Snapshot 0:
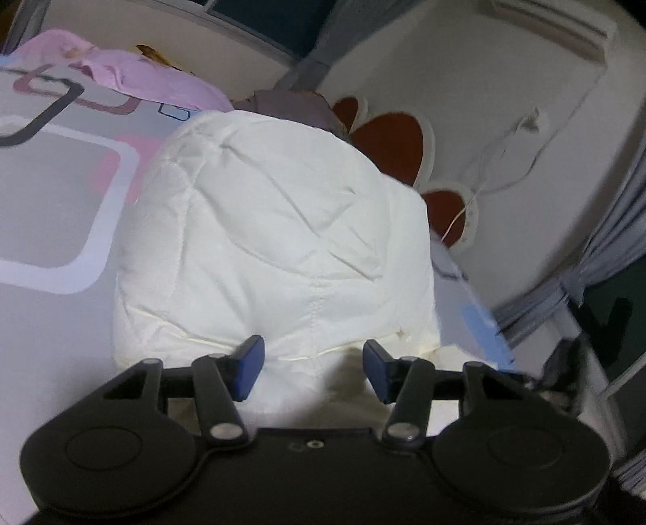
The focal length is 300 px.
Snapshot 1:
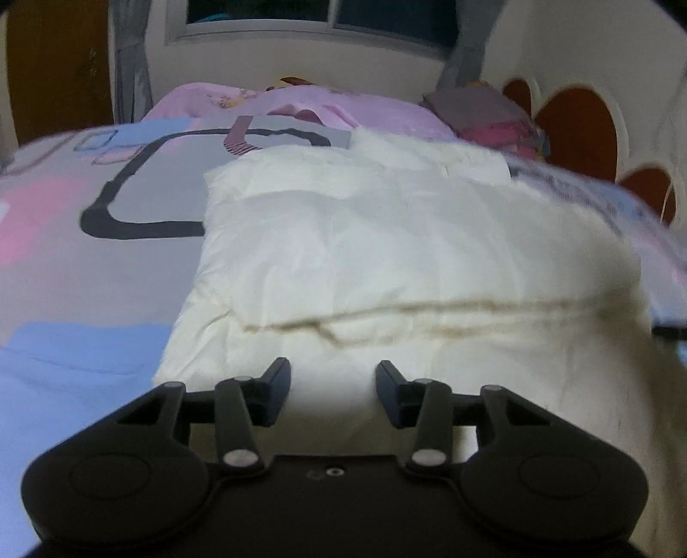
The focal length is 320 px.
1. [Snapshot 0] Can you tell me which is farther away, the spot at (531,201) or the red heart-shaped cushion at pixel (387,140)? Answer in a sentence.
Between the spot at (531,201) and the red heart-shaped cushion at pixel (387,140), the more distant from the lens is the red heart-shaped cushion at pixel (387,140).
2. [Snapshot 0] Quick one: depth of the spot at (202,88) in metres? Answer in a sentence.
The spot at (202,88) has a depth from the camera of 0.7 meters.
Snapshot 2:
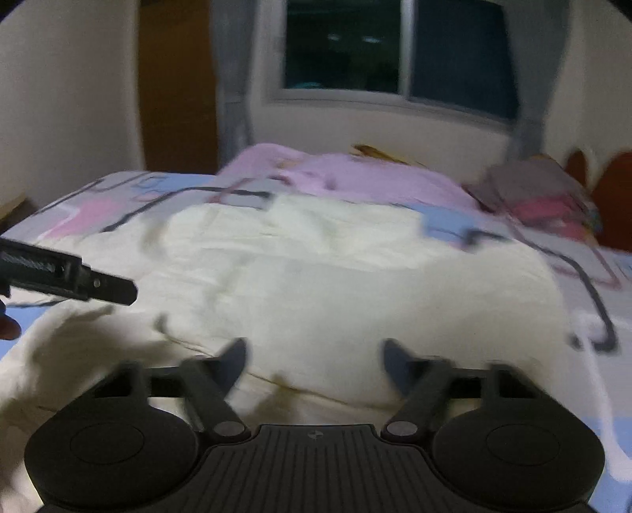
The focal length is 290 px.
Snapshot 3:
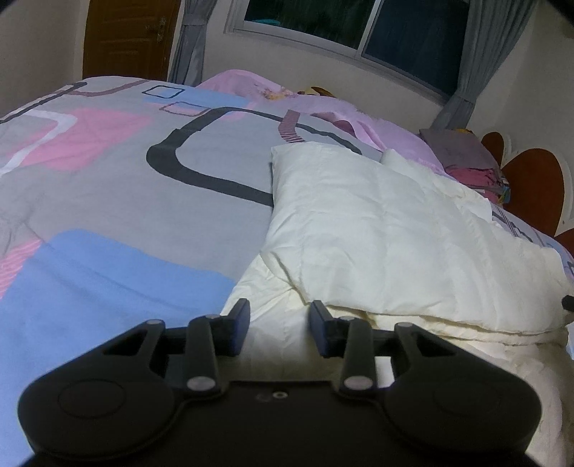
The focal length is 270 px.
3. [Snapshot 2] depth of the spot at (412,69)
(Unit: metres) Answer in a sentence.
The range from the camera to the spot at (412,69) is 1.4 meters.
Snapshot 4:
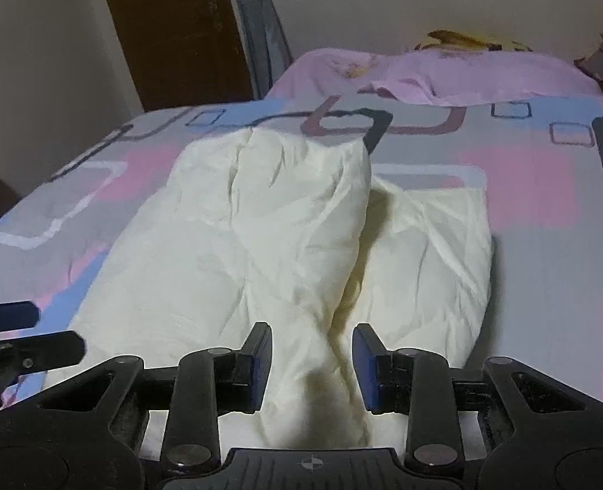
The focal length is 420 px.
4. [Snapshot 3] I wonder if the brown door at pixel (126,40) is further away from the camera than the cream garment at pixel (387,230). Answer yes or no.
Yes
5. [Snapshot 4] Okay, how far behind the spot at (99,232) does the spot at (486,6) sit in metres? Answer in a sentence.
Relative to the spot at (99,232), the spot at (486,6) is further back by 1.1 meters.
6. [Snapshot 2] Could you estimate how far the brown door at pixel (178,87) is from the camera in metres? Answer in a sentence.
The brown door at pixel (178,87) appears at a camera distance of 1.7 meters.
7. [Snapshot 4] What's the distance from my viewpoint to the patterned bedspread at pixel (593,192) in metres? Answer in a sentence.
From where the picture was taken, the patterned bedspread at pixel (593,192) is about 0.3 meters away.
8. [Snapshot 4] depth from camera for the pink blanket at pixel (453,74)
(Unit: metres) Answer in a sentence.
The pink blanket at pixel (453,74) is at a depth of 0.8 meters.
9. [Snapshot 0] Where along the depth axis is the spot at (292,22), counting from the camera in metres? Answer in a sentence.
The spot at (292,22) sits 1.4 meters from the camera.
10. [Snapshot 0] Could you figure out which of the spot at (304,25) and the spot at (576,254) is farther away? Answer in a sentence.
Of the spot at (304,25) and the spot at (576,254), the one sitting further away is the spot at (304,25).
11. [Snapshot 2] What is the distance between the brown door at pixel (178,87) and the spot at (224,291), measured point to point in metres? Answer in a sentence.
Taking depth into account, the brown door at pixel (178,87) and the spot at (224,291) are 2.3 meters apart.
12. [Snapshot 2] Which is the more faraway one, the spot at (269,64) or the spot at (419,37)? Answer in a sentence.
Looking at the spot at (269,64) and the spot at (419,37), the one further back is the spot at (269,64).
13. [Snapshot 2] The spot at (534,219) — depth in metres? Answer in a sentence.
The camera is separated from the spot at (534,219) by 1.0 meters.
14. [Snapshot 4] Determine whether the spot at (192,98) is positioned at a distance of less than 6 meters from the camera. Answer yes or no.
Yes
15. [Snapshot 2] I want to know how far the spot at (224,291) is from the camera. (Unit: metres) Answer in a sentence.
Relative to the camera, the spot at (224,291) sits at a depth of 0.3 meters.
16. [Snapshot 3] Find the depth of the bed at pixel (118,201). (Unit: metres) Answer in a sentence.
The z-distance from the camera to the bed at pixel (118,201) is 0.2 meters.
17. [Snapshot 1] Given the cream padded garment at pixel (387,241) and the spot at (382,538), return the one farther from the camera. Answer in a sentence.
Ranking the cream padded garment at pixel (387,241) and the spot at (382,538) by depth, the farther comes out as the cream padded garment at pixel (387,241).
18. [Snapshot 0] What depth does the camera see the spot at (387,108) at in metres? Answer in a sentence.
The z-distance from the camera to the spot at (387,108) is 1.6 meters.
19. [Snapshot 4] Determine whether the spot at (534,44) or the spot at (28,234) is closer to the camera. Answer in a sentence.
Of the two, the spot at (534,44) and the spot at (28,234), the one nearest the camera is the spot at (28,234).
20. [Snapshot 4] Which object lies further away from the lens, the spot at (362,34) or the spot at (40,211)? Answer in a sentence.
Ranking the spot at (362,34) and the spot at (40,211) by depth, the farther comes out as the spot at (362,34).
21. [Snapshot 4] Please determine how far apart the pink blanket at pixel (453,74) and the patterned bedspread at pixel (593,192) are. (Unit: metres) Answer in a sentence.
Taking depth into account, the pink blanket at pixel (453,74) and the patterned bedspread at pixel (593,192) are 0.5 meters apart.
